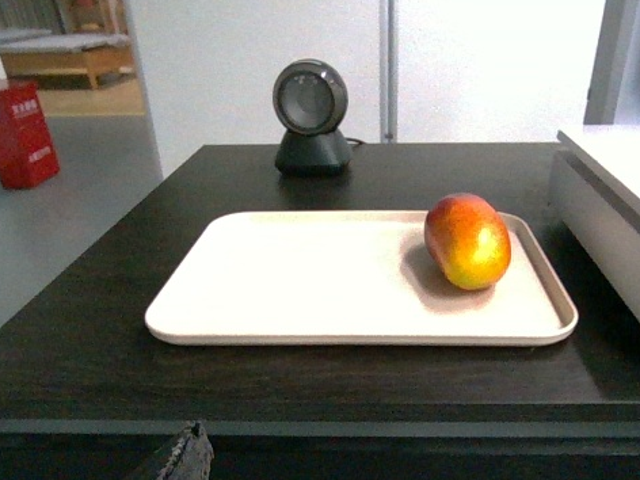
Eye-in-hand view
Q1. teleop here, will the mango fit between the pads at 37 millimetres open?
(A) Yes
(B) No
A1. (B)

Q2. From this vantage point, how far off is the mango?
(A) 238 millimetres
(B) 403 millimetres
A2. (B)

Q3. From the camera, how far is the white platter near (278,278)?
(A) 213 millimetres
(B) 146 millimetres
(C) 454 millimetres
(D) 311 millimetres
A3. (C)

